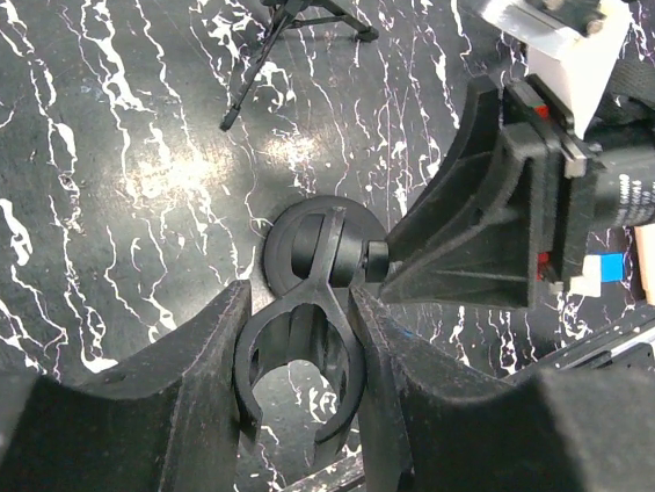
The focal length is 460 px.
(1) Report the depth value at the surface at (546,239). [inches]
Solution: 8.7 in
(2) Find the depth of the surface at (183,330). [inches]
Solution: 3.9 in
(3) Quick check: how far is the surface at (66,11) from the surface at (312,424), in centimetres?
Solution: 42.2 cm
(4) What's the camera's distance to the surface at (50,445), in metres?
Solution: 0.037 m
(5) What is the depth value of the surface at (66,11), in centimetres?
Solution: 34.6 cm
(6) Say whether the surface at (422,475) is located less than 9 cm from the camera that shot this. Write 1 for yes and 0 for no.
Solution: 1
